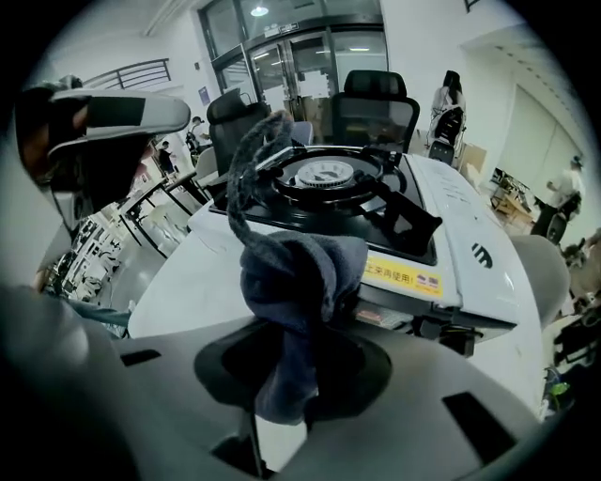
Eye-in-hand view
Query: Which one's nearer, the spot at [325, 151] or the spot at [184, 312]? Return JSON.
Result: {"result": "spot at [184, 312]"}
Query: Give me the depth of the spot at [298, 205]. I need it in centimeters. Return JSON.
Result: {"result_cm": 14.6}
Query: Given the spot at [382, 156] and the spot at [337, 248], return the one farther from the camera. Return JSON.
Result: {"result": "spot at [382, 156]"}
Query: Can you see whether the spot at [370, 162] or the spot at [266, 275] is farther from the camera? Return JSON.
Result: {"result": "spot at [370, 162]"}
